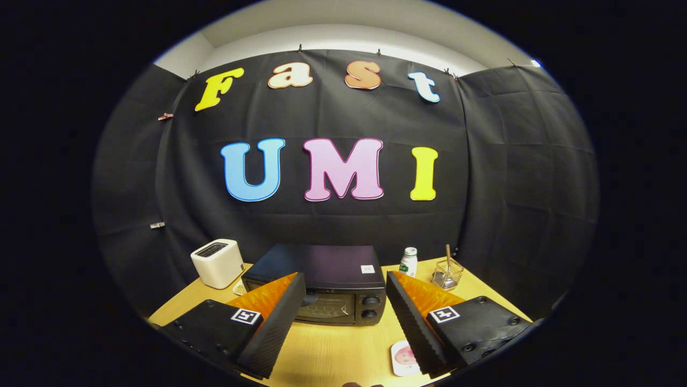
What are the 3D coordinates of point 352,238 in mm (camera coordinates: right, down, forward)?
(21, 207, 824)

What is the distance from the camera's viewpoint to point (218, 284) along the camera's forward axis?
1.391 ft

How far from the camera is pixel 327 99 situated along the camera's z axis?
71.7 cm

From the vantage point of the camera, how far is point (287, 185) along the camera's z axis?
0.749m

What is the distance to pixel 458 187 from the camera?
2.929ft

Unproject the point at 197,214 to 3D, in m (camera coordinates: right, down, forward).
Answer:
(-0.782, 0.084, 0.661)

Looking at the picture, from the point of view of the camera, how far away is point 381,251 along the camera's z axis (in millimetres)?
858

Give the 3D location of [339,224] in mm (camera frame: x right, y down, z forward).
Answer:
(-39, 129, 805)

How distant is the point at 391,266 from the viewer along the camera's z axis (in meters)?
0.686

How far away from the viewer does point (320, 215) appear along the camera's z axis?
0.787m

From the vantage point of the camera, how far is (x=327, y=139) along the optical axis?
749mm

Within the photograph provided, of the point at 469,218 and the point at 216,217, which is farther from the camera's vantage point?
the point at 469,218

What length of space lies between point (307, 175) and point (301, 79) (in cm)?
59.6

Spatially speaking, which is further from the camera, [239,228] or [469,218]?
[469,218]

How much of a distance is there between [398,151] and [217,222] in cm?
99.4

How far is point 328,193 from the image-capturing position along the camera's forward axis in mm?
784

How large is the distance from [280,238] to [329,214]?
10.63 inches

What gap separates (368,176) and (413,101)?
578 millimetres

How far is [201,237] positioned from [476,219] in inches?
62.16

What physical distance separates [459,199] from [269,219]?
3.426 ft
